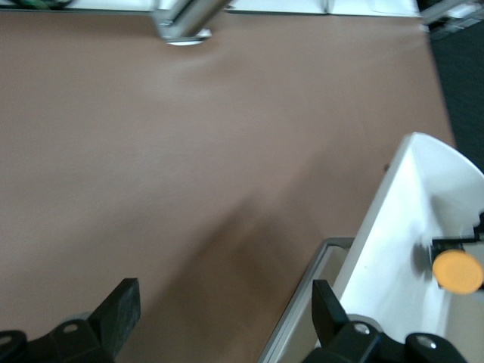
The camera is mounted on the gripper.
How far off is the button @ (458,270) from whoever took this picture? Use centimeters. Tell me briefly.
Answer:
Maybe 31.2cm.
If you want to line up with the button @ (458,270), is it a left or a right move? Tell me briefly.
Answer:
Easy: right.
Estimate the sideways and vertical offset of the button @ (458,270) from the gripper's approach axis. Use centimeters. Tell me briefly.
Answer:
Move the gripper 24.0cm to the right and 4.2cm down.
